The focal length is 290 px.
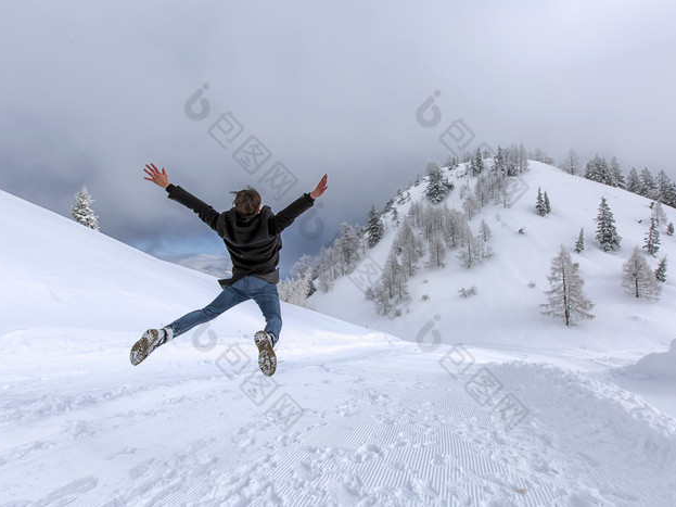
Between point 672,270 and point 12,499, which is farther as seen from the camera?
point 672,270

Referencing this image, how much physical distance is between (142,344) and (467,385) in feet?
15.5

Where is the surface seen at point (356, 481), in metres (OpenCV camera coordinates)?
(0.13, 1.56, 1.98)

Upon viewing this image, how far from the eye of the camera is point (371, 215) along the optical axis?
7479 cm

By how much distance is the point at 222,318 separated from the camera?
11.7m

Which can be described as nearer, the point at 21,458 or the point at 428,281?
the point at 21,458

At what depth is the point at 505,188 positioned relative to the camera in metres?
72.1

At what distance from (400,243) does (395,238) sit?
4.30 m

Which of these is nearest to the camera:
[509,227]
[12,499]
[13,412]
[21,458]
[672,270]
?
[12,499]

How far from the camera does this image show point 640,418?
269cm

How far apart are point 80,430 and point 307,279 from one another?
4855 cm

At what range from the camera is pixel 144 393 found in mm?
4257

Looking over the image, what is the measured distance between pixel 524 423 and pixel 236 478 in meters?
2.92

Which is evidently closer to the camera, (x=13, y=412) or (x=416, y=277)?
(x=13, y=412)

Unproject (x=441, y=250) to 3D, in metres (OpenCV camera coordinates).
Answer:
(19.58, -0.60, 54.09)

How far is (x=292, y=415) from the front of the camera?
329cm

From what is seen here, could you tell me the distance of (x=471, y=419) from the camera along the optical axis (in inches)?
123

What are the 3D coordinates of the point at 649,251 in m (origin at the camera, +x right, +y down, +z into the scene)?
(55.06, -0.37, 48.72)

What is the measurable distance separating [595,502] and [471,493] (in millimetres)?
779

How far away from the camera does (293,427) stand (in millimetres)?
2940

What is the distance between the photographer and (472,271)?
4958 cm

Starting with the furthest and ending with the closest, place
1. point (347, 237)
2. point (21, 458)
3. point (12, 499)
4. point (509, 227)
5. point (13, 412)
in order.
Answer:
point (347, 237)
point (509, 227)
point (13, 412)
point (21, 458)
point (12, 499)

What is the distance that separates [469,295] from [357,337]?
33.4 metres
